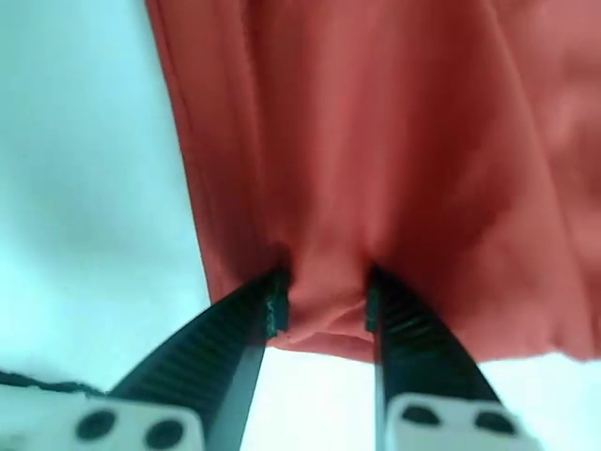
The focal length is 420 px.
Under 10 cm from the camera, point 344,413?
=> nope
Which one is more distant from the lens: point 147,423 or point 59,61?
=> point 59,61
How far do you reckon point 344,413 is from point 59,61?
=> 14.0 cm
Let me check the distance from point 147,423 to point 126,201.
=> 6.4 cm
Taking point 153,368 as the closer one, how much farther is point 97,177?
=> 2.5 cm
Q: distance between point 97,177 and point 153,368?
=> 5.5 cm
Let me know the depth of point 126,201.
=> 11.6 cm
